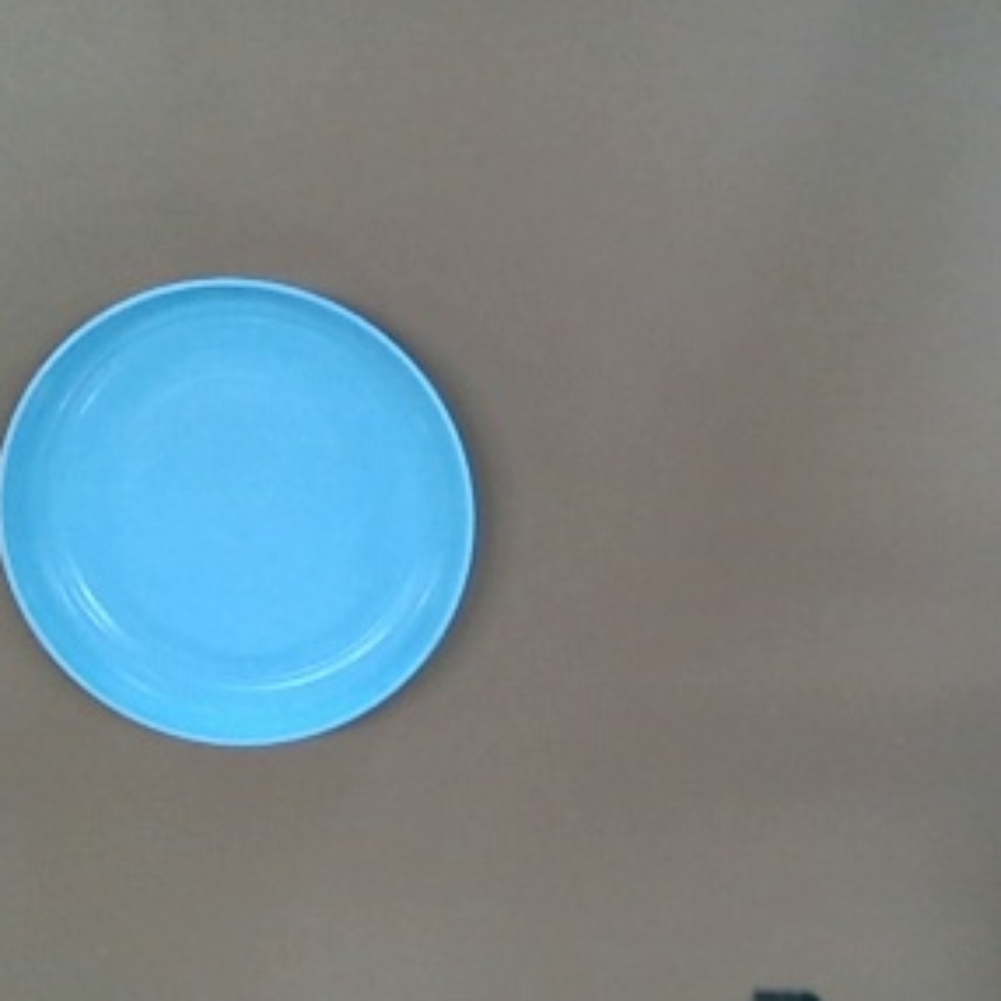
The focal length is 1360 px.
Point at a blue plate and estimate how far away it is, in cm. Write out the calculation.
Location: (239, 491)
Endpoints: (66, 343), (405, 682)
Size in pixels = √((405 - 66)² + (682 - 343)²) = 479 px
Actual size ≈ 20.4 cm
Distance = focal length × actual size / size in pixels = 1360 × 20.4 / 479 = 57.9 cm
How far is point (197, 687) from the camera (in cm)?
60.2
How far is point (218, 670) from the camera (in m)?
0.603
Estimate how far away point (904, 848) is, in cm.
62.4
